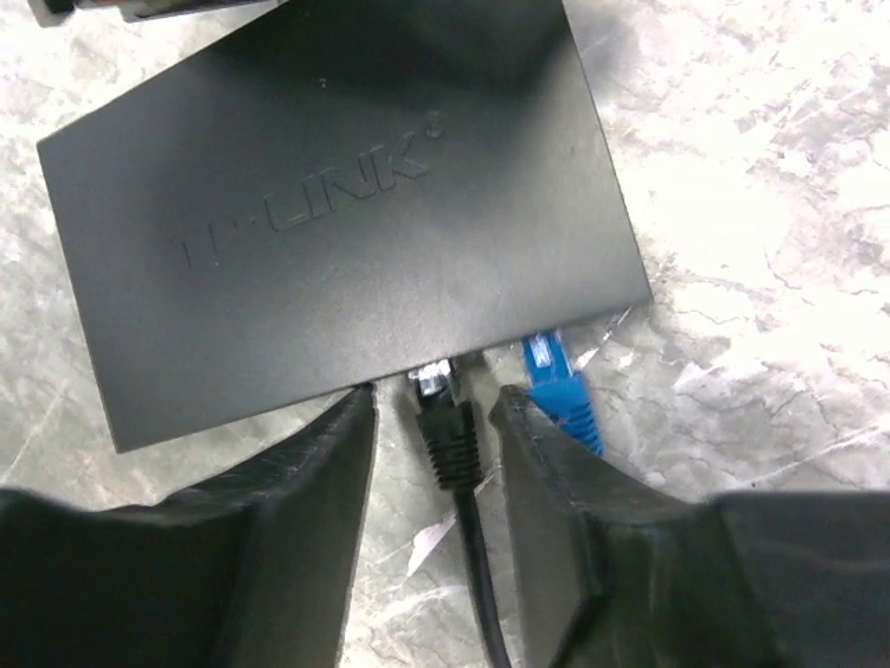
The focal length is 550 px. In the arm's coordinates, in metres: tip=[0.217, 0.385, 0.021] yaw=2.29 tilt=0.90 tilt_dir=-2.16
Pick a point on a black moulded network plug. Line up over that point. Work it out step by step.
Black moulded network plug: pixel (445, 411)
Where the gripper would land: (435, 399)
Gap right in the picture ~ 0.004 m
Gap up in the picture ~ -0.003 m
Picture right, in the arm's axes = (cos(yaw), sin(yaw)) = (cos(2.29), sin(2.29)) = (-0.659, 0.752)
Picture up, in the arm's axes = (-sin(yaw), cos(yaw)) = (-0.752, -0.659)
Move = gap right * picture right + gap up * picture up = 0.004 * (-0.659, 0.752) + (-0.003) * (-0.752, -0.659) = (0.000, 0.005) m
Goal = tip + move = (0.217, 0.385) + (0.000, 0.005) = (0.217, 0.390) m
Length of the move = sqrt(0.000**2 + 0.005**2) = 0.005 m
Already lined up (within 0.02 m)? 0.005 < 0.02, so yes
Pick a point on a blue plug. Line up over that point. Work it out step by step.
Blue plug: pixel (556, 379)
Where the gripper would land: (435, 399)
Gap right in the picture ~ 0.034 m
Gap up in the picture ~ 0.006 m
Picture right, in the arm's axes = (cos(yaw), sin(yaw)) = (cos(2.29), sin(2.29)) = (-0.659, 0.752)
Picture up, in the arm's axes = (-sin(yaw), cos(yaw)) = (-0.752, -0.659)
Move = gap right * picture right + gap up * picture up = 0.034 * (-0.659, 0.752) + 0.006 * (-0.752, -0.659) = (-0.027, 0.022) m
Goal = tip + move = (0.217, 0.385) + (-0.027, 0.022) = (0.190, 0.407) m
Length of the move = sqrt((-0.027)**2 + 0.022**2) = 0.035 m
Already lined up (within 0.02 m)? 0.035 >= 0.02, so no
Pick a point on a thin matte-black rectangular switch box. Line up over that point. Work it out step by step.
Thin matte-black rectangular switch box: pixel (334, 209)
Where the gripper would land: (435, 399)
Gap right in the picture ~ -0.020 m
Gap up in the picture ~ 0.049 m
Picture right, in the arm's axes = (cos(yaw), sin(yaw)) = (cos(2.29), sin(2.29)) = (-0.659, 0.752)
Picture up, in the arm's axes = (-sin(yaw), cos(yaw)) = (-0.752, -0.659)
Move = gap right * picture right + gap up * picture up = -0.020 * (-0.659, 0.752) + 0.049 * (-0.752, -0.659) = (-0.024, -0.047) m
Goal = tip + move = (0.217, 0.385) + (-0.024, -0.047) = (0.193, 0.338) m
Length of the move = sqrt((-0.024)**2 + (-0.047)**2) = 0.053 m
Already lined up (within 0.02 m)? 0.053 >= 0.02, so no
